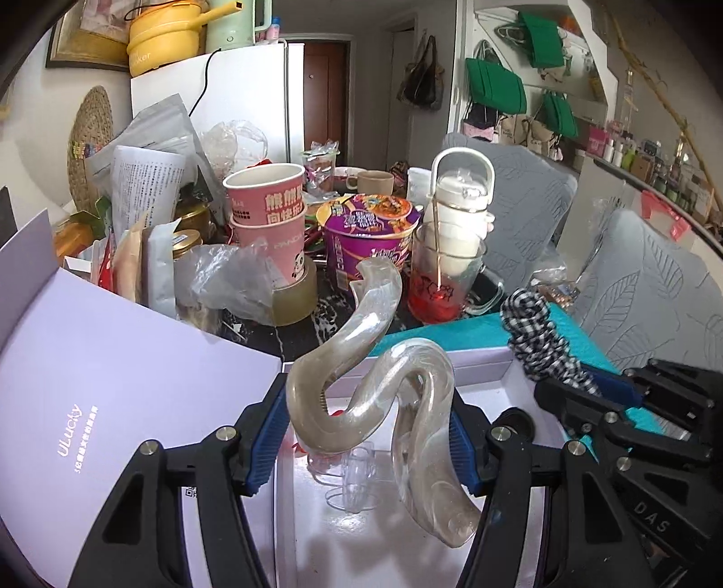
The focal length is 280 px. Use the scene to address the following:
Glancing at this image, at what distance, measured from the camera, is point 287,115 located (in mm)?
640

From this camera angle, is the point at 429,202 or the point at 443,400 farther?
the point at 429,202

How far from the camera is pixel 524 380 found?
224mm

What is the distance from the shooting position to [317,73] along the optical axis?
2551 millimetres

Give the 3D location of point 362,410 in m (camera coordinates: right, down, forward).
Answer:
(0.001, 0.034, 0.086)

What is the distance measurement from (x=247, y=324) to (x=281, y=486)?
227 millimetres

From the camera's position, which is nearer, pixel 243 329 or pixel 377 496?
pixel 377 496

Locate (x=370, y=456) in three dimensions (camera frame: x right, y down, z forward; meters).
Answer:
(0.009, 0.126, 0.209)

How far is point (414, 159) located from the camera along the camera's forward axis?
210.4 centimetres

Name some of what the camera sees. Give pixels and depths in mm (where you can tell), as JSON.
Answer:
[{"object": "clear small clip", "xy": [353, 479]}, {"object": "open white box", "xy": [478, 357], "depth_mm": 235}]

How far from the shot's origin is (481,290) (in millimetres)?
409

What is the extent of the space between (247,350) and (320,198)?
0.478 meters

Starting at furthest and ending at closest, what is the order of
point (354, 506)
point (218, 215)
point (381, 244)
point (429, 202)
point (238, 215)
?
1. point (218, 215)
2. point (429, 202)
3. point (381, 244)
4. point (238, 215)
5. point (354, 506)

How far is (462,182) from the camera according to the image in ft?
1.109

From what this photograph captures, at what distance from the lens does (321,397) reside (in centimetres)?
8.3

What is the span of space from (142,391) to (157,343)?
39 mm

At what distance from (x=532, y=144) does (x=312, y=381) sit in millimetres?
2463

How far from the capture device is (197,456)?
6.1 centimetres
